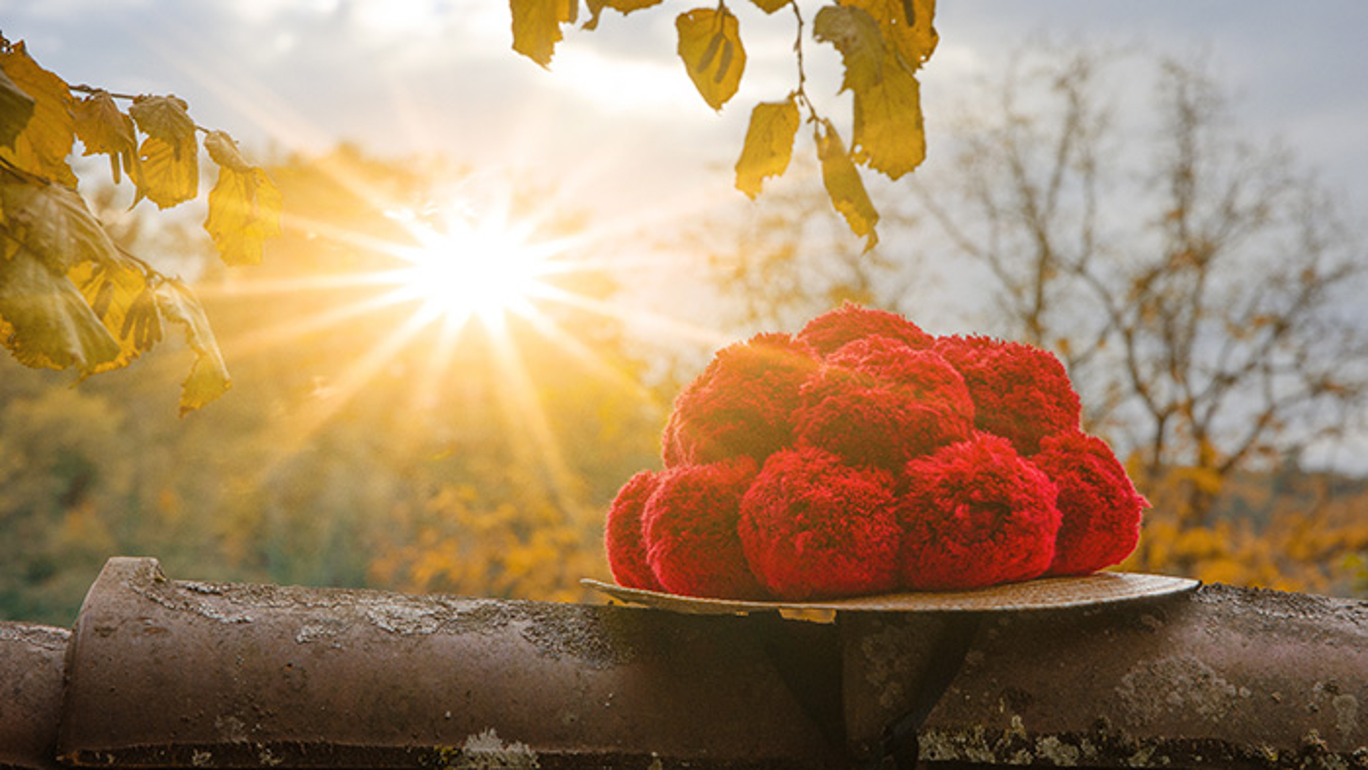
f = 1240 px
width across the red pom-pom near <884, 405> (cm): 10.7
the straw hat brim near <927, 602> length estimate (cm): 35.4
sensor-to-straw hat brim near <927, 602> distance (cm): 70.4
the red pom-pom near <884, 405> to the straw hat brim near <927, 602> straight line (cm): 12.2
